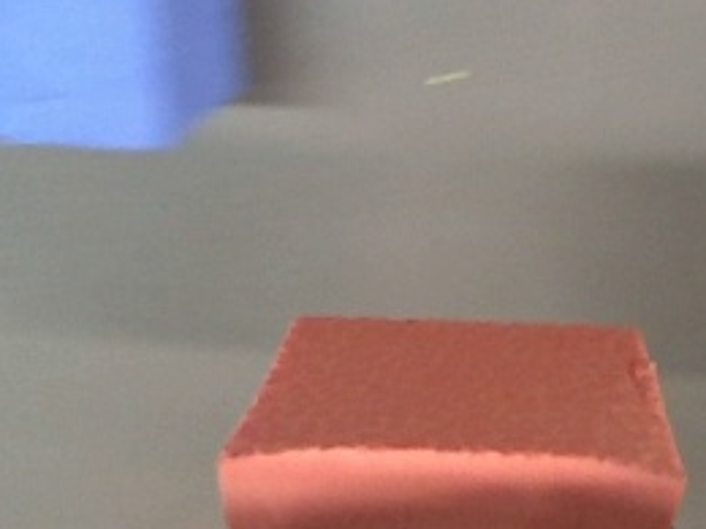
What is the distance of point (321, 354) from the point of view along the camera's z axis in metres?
0.17

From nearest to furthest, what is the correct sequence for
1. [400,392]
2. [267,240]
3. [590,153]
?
[400,392] → [590,153] → [267,240]

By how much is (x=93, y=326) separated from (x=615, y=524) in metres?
0.24

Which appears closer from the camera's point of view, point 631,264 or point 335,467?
point 335,467

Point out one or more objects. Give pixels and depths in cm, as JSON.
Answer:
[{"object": "blue-purple cube", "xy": [63, 9], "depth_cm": 24.0}, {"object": "orange block", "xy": [449, 419], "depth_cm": 14.0}]

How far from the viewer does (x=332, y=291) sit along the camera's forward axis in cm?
32.0

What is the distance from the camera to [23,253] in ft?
1.10

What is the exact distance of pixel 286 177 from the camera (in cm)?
30.8

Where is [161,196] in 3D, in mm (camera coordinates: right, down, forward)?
(-54, -20, 319)

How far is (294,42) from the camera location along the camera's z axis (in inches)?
11.48

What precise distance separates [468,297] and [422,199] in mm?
33

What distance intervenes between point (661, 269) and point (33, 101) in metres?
0.17

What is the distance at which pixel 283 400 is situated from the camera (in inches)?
5.77

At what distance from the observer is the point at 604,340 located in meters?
0.17

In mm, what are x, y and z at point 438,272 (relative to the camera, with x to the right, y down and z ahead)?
(26, 2, 311)

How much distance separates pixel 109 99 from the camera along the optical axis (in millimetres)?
246

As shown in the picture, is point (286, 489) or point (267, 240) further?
point (267, 240)
